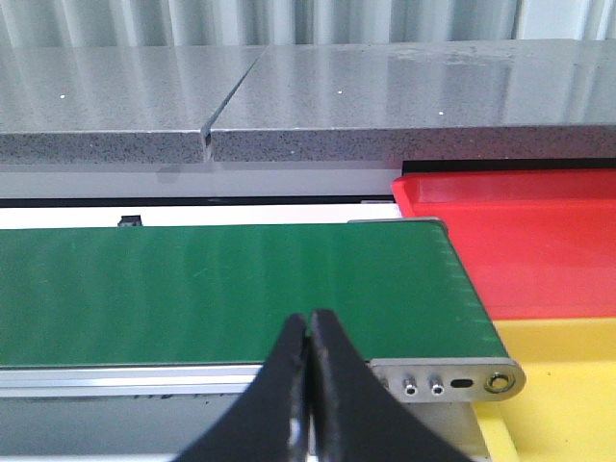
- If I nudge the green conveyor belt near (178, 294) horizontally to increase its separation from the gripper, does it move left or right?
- left
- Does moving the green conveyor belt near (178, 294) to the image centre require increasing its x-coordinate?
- yes
